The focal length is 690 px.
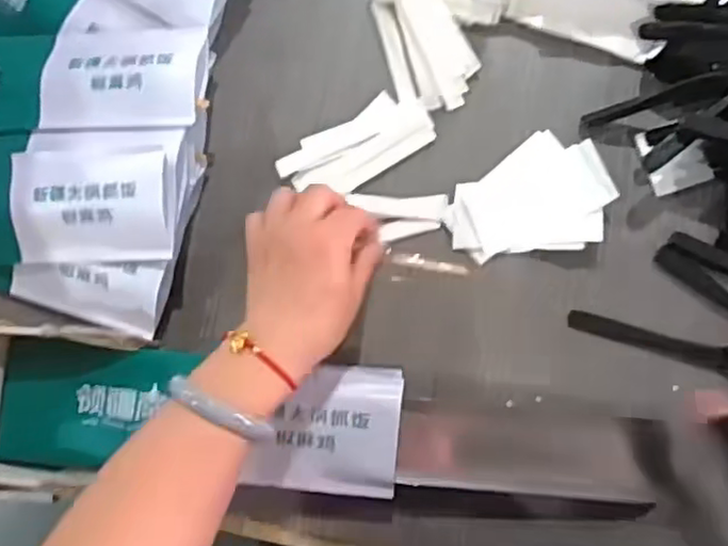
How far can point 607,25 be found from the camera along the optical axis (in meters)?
0.478

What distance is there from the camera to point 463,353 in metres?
0.480

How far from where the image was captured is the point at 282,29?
517 mm

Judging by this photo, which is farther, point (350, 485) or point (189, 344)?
point (189, 344)

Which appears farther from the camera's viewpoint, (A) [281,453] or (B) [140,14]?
(B) [140,14]

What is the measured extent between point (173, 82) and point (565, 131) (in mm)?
274

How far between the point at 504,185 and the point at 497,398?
147mm

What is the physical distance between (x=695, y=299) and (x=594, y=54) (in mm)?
182

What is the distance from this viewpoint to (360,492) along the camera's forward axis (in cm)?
44.6

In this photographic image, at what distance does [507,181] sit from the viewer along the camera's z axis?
48.3 centimetres

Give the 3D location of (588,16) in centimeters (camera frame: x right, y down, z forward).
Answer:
(15.5, -17.7, 47.8)

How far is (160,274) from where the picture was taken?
478 millimetres

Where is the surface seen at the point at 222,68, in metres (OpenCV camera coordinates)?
(-0.106, -0.153, 0.517)

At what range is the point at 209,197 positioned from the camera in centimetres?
51.0

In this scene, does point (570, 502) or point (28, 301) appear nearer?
point (570, 502)

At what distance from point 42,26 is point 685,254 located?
1.629ft

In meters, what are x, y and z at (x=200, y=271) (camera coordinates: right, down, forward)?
(-0.119, -0.001, 0.505)

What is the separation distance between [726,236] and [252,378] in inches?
12.68

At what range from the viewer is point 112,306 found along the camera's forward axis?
486 mm

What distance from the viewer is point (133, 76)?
1.581 feet

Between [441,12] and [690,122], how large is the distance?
18.5 centimetres
